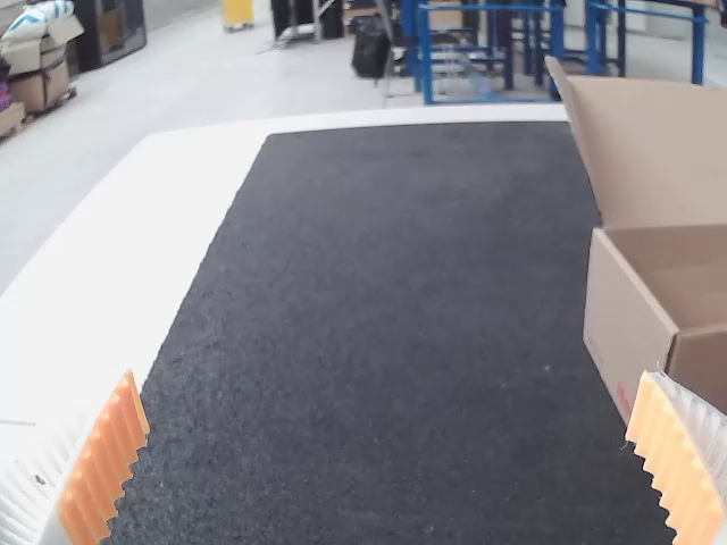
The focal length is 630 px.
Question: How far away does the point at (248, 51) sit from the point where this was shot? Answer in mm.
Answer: ~6514 mm

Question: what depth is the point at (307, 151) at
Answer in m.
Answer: ~0.839 m

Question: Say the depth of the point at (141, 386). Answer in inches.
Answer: ~16.4 in

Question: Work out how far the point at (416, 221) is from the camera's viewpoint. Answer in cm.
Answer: ~61.9 cm

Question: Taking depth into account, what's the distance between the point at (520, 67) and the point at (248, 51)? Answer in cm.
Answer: ~329.8 cm

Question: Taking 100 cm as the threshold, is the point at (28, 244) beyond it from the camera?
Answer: yes

